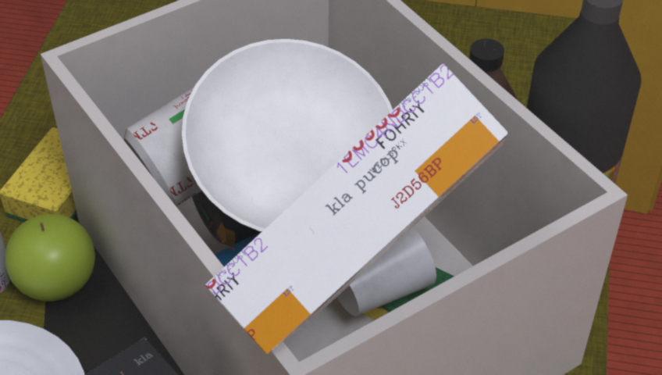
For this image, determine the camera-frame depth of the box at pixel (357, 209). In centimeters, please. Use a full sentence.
In camera coordinates, the box at pixel (357, 209) has a depth of 72.8 cm.
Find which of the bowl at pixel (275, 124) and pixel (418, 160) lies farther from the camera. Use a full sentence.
Between the bowl at pixel (275, 124) and pixel (418, 160), the object deeper in the scene is the bowl at pixel (275, 124).
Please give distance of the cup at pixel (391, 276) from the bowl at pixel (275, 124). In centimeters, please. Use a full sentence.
The bowl at pixel (275, 124) lies at a distance from the cup at pixel (391, 276) of about 16.4 cm.
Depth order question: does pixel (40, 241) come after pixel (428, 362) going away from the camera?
Yes
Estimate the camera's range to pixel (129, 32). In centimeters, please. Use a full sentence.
By my estimate, pixel (129, 32) is 101.6 cm from the camera.
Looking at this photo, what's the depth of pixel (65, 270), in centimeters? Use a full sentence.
The distance from the camera to pixel (65, 270) is 103.7 cm.
